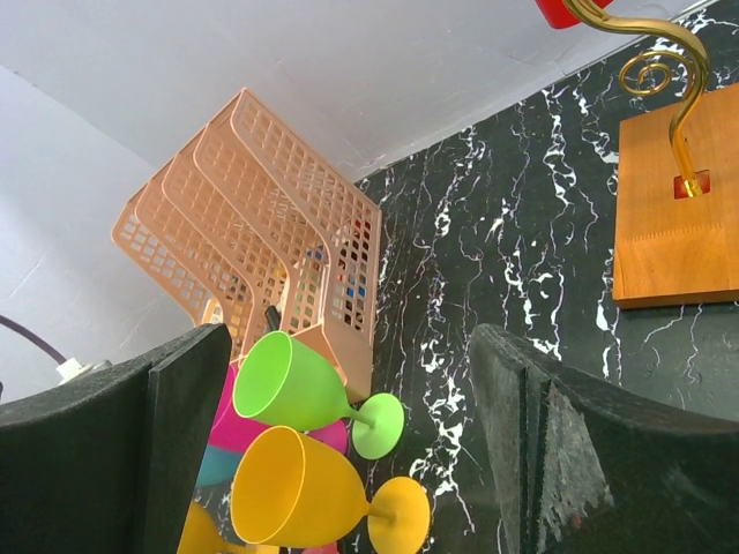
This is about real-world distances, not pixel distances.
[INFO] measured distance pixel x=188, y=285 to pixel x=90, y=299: 20.2 cm
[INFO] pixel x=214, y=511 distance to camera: 63.2 cm
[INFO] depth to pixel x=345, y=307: 57.5 cm
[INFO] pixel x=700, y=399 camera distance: 32.3 cm
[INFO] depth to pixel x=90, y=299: 81.9 cm
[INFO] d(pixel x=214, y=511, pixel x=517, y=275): 52.2 cm
